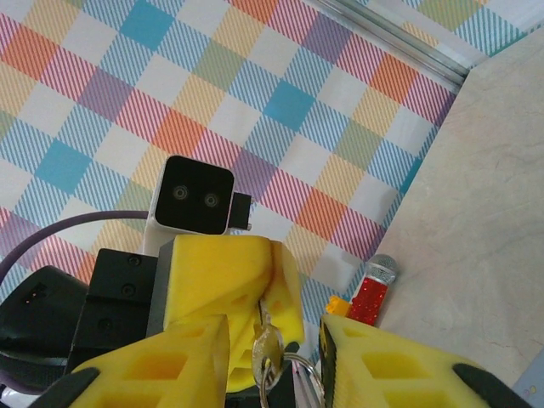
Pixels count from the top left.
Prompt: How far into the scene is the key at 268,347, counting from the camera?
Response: 9.1cm

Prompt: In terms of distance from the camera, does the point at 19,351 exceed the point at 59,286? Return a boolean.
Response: false

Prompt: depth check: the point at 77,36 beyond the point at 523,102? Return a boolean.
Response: true

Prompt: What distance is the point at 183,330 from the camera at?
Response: 8.0cm

